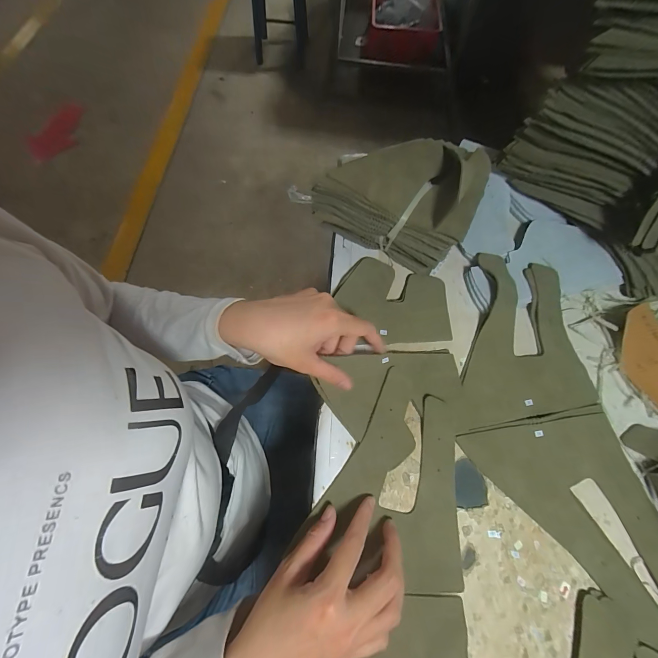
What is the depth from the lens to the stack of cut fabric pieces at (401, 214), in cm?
35.6
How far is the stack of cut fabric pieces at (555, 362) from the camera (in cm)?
33.5
